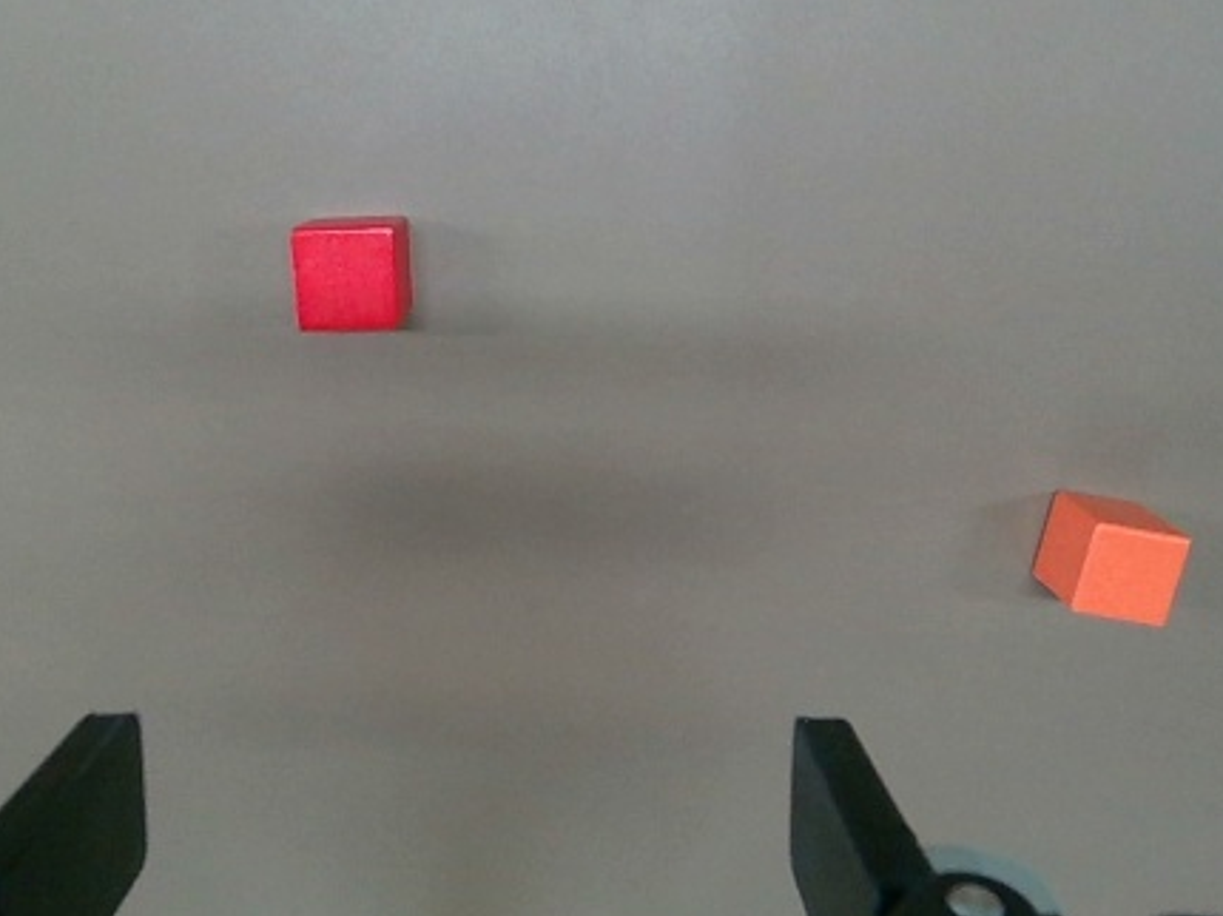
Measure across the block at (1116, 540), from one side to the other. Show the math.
True span ≈ 6.1 cm
Opposite edges: (1095, 611), (1128, 502)
Span in pixels = √((1128 - 1095)² + (611 - 502)²) = 114 px
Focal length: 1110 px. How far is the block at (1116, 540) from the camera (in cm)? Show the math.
Depth = focal length · true span / span in pixels = 1110 · 6.1 / 114 = 59.4 cm
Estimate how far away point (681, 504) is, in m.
0.59
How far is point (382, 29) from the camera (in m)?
0.55
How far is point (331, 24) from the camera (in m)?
0.55
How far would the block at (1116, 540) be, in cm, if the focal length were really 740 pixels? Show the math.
Depth = focal length · true span / span in pixels = 740 · 6.1 / 114 = 39.6 cm
